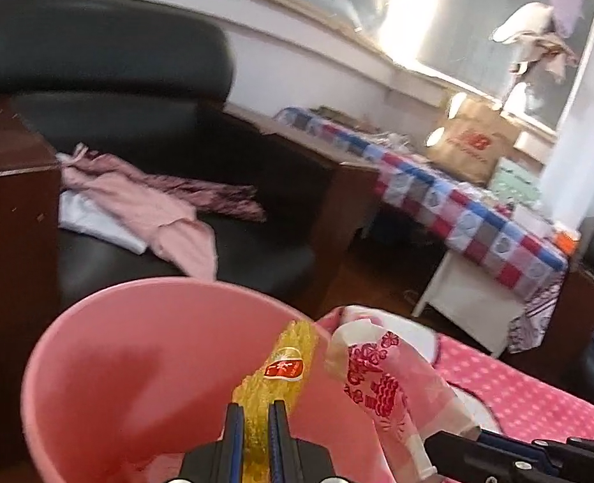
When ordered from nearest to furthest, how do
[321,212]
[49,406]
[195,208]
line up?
[49,406], [195,208], [321,212]

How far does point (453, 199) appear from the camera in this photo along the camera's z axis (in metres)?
1.334

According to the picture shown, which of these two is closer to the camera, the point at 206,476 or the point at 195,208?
the point at 206,476

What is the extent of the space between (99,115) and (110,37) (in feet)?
0.691

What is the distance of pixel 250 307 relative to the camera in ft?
1.025

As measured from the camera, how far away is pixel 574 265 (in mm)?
1142

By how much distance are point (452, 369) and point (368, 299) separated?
1.169 metres

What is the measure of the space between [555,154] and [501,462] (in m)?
1.930

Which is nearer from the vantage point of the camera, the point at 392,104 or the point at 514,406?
the point at 514,406

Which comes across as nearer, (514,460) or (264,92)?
(514,460)

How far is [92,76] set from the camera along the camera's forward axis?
78.9 centimetres

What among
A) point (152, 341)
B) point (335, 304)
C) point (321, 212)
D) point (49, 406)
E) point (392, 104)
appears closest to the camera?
point (49, 406)

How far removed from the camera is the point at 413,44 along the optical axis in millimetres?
2051

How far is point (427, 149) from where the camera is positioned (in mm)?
1742

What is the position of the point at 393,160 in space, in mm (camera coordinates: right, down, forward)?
(367, -316, 1457)

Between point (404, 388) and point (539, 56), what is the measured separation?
6.223 feet

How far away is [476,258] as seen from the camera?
1.304 meters

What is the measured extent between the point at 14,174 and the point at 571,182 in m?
1.997

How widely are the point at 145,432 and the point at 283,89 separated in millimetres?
1591

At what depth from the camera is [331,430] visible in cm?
25.1

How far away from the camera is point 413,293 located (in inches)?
67.50

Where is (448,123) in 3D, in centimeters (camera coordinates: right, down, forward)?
(69.7, -56.4, 167.3)

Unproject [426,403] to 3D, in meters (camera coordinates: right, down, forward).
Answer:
(0.057, 0.067, 0.152)
